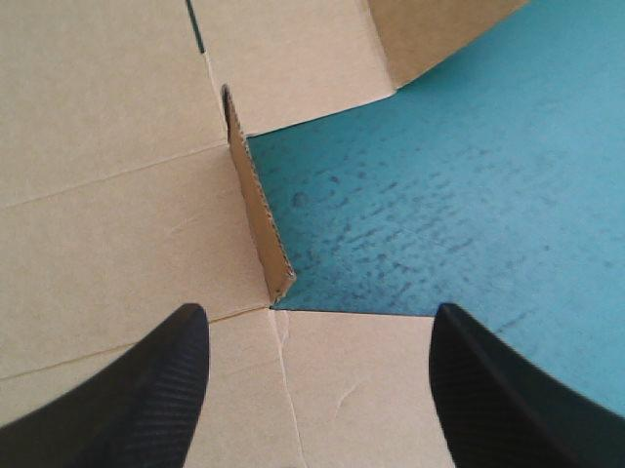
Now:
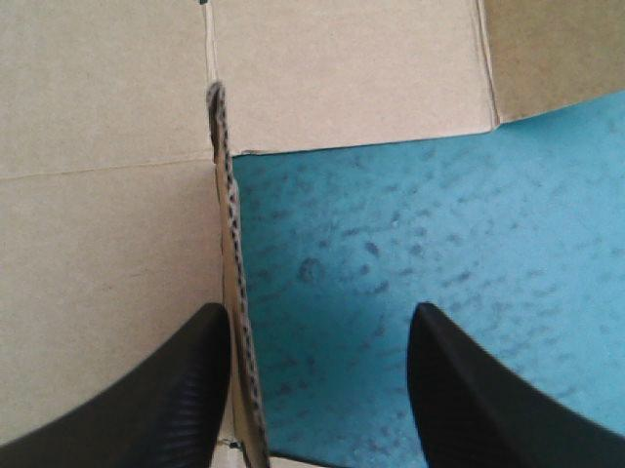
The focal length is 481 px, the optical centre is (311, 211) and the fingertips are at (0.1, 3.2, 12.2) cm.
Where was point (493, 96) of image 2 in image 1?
[388, 74]
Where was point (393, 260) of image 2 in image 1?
[348, 184]
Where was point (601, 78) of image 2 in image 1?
[439, 49]
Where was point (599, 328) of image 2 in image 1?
[481, 200]
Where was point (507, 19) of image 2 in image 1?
[387, 26]
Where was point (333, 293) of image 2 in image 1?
[316, 210]
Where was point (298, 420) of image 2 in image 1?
[308, 288]
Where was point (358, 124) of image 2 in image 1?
[311, 106]
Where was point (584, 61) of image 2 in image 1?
[431, 42]
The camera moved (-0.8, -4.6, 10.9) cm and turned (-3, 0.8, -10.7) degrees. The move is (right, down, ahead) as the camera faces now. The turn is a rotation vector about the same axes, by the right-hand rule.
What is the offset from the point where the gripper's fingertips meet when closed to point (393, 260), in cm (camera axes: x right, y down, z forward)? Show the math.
Match in image 1: (348, 184)
Lens distortion: small
Without the rotation = (348, 184) rotated by (3, -0.8, 10.7) degrees = (348, 166)
Parallax in y = 166 - 260 = -94 px
Pixels from centre = 166 - 211 = -45 px
Depth = (focal length * move down - pixels from centre * move ahead) / parallax = (481 * (-4.6) - (-45) * 10.9) / (-94) = (-2212.6 - (-490.5)) / (-94) = -1722.1 / (-94) = 18.3 cm
Right of the camera = (x - centre x) * depth / focal length = (393 - 311) * 18.3 / 481 = 3.1 cm
Down from the camera = (y - centre y) * depth / focal length = (260 - 211) * 18.3 / 481 = 1.9 cm
From the fingertips = (right, down, depth) - fingertips = (3.1, 1.9, 18.3) - (0.1, 3.2, 12.2) = (3.0, -1.3, 6.1) cm
Would the fingertips close on that exact spot? no
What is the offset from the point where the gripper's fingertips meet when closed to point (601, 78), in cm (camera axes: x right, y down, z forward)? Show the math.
Match in image 1: (439, 49)
Lens distortion: small
Without the rotation = (439, 49) rotated by (3, -0.8, 10.7) degrees = (465, 48)
Parallax in x = 465 - 601 = -136 px
Pixels from centre = 465 - 311 = 154 px
Depth = (focal length * move right - pixels from centre * move ahead) / parallax = (481 * (-0.8) - 154 * 10.9) / (-136) = (-384.8 - 1678.6) / (-136) = -2063.4 / (-136) = 15.2 cm
Right of the camera = (x - centre x) * depth / focal length = (601 - 311) * 15.2 / 481 = 9.2 cm
Down from the camera = (y - centre y) * depth / focal length = (78 - 211) * 15.2 / 481 = -4.2 cm
From the fingertips = (right, down, depth) - fingertips = (9.2, -4.2, 15.2) - (0.1, 3.2, 12.2) = (9.1, -7.4, 3.0) cm
Would the fingertips close on that exact spot? no
